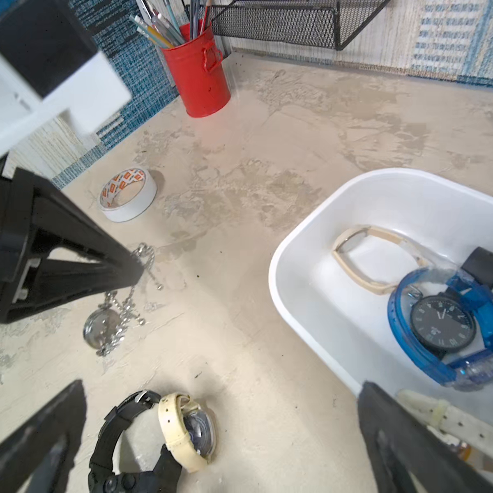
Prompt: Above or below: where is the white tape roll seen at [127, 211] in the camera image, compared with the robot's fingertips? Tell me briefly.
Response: The white tape roll seen at [127, 211] appears above the robot's fingertips in the camera image.

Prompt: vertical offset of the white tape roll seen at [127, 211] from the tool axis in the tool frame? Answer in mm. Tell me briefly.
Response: It's 56 mm down in the gripper's frame.

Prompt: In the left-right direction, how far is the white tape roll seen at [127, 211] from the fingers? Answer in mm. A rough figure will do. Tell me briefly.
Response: It comes to 145 mm left.

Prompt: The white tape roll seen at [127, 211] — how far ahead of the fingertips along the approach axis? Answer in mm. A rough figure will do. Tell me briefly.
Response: Something like 326 mm.

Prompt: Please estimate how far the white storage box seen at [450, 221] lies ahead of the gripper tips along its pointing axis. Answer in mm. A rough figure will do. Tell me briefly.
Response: Looks like 154 mm.

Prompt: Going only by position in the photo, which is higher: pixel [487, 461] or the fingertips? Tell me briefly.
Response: The fingertips are higher in the photo.

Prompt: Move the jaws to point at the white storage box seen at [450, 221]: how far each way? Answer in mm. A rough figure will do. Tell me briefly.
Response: Translate 189 mm right and 0 mm up.

